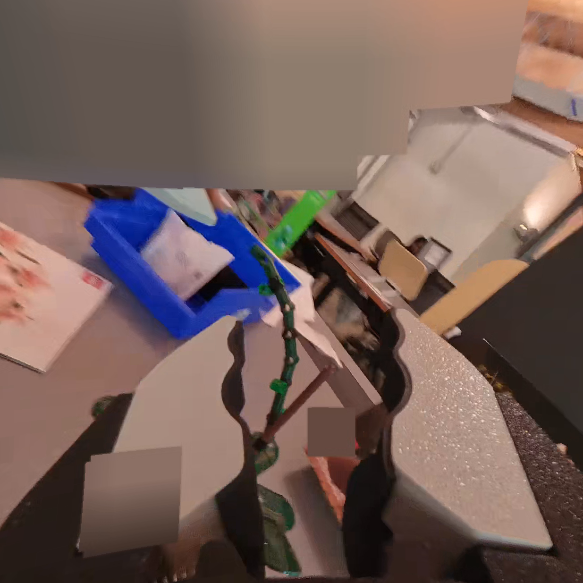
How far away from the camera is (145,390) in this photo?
9.1cm

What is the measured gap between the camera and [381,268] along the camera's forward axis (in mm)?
2407

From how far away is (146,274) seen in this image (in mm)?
502

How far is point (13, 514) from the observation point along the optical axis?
0.206 ft

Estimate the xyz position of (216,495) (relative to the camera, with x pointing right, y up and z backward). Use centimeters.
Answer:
(-1.3, -3.7, -6.3)

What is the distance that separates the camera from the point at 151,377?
0.096 meters

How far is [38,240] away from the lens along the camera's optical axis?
50.5cm

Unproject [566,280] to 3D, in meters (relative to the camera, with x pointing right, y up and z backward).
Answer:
(0.368, 0.008, -0.487)

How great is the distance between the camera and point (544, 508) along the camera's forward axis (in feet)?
0.187

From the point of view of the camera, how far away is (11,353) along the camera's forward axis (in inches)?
13.39

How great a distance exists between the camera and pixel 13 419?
0.291 m

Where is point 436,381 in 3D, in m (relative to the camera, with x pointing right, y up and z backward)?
(0.036, -0.023, -0.089)
